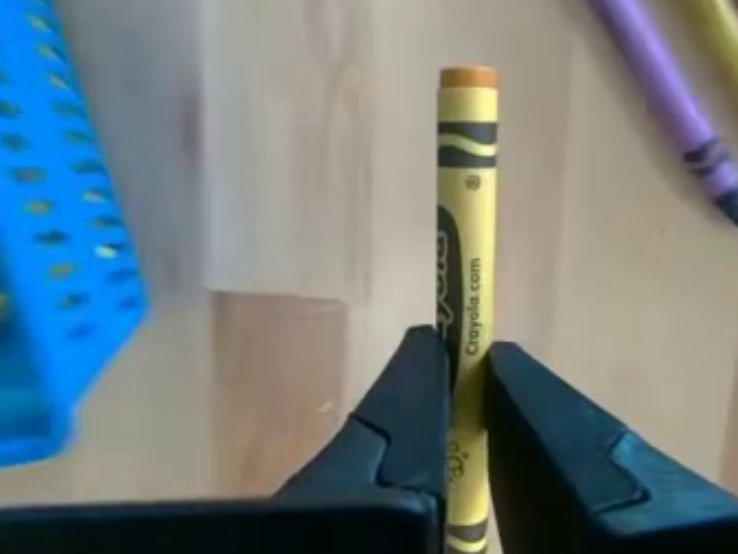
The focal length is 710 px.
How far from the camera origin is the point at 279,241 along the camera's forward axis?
0.606ft

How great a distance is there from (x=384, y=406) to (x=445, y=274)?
26mm

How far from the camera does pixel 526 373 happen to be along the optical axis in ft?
0.294

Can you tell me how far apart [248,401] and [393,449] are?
0.135 meters

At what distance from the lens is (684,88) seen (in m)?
0.150

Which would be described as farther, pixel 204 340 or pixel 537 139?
pixel 204 340

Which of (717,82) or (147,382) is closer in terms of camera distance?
(717,82)

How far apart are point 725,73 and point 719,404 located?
78 mm

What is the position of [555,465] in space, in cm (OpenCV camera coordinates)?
(1.8, 1.8, 6.8)

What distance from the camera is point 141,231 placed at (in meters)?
0.193

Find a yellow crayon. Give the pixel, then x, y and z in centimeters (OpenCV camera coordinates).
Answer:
[463, 268], at (1.3, -0.1, 9.7)

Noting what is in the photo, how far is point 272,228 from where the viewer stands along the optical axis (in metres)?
0.184

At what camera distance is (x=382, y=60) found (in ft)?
0.549

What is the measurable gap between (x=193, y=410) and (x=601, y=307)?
0.114 metres

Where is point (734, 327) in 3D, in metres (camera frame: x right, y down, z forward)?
(0.087, 0.012, 0.163)

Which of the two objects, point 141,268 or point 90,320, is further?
point 141,268

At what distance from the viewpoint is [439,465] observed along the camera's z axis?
2.65 inches

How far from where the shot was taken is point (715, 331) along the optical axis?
6.48 inches
